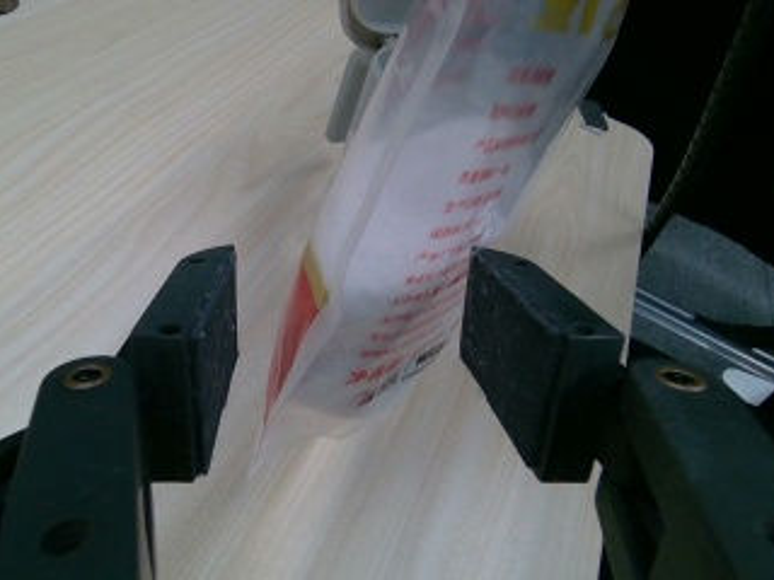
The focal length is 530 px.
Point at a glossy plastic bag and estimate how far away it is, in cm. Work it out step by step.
Position in the image: (434, 228)
Edges: (341, 163), (493, 239)
Span in the image = sqrt((493 - 341)^2 + (239 - 163)^2) = 170 px
Physical span ≈ 3.6 cm
Distance = focal length * physical span / span in the image = 530 * 3.6 / 170 = 11.2 cm
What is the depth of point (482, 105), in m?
0.099
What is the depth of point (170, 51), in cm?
40.6
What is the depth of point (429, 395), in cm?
25.5
